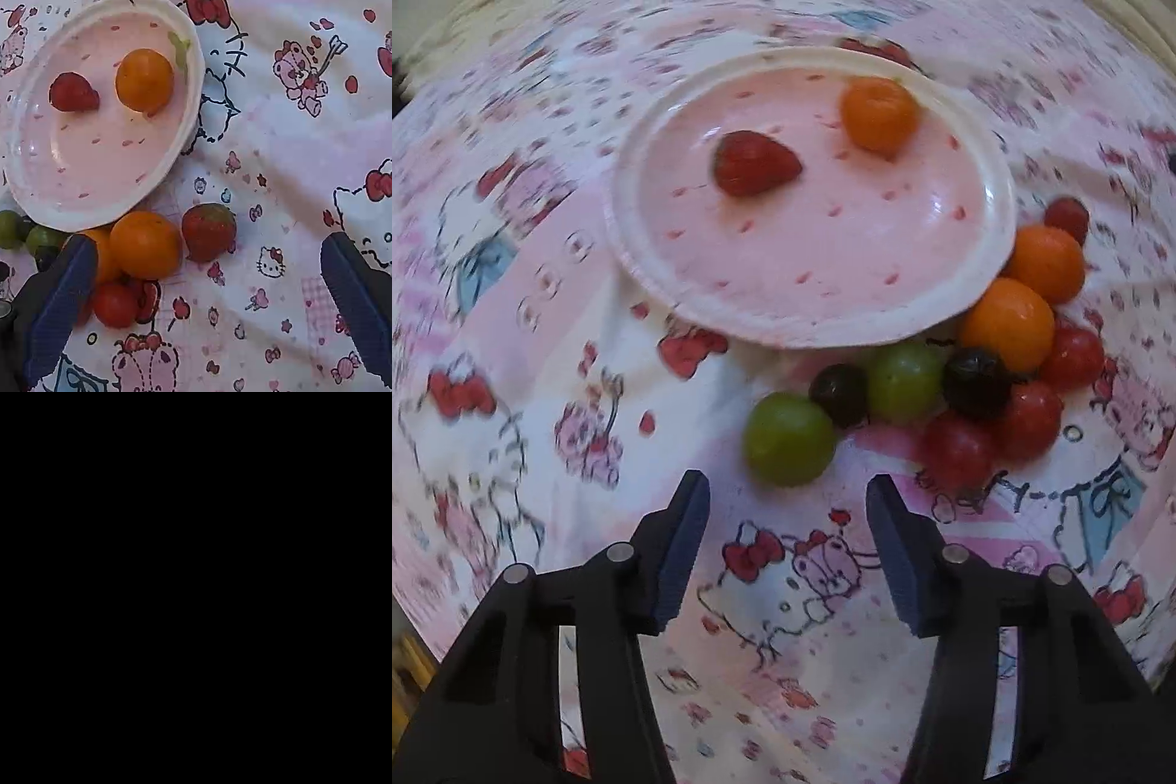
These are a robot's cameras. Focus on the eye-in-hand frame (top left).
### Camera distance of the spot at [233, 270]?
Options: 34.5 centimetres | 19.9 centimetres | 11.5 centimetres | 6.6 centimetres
19.9 centimetres

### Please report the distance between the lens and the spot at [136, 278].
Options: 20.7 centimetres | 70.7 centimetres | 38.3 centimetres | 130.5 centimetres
20.7 centimetres

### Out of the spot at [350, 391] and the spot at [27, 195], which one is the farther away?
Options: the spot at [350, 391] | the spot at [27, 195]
the spot at [27, 195]

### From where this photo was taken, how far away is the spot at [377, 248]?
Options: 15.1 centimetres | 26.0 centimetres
15.1 centimetres

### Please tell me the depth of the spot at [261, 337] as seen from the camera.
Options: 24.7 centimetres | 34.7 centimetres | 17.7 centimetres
17.7 centimetres

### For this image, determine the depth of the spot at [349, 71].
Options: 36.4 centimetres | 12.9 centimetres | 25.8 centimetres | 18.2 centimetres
18.2 centimetres

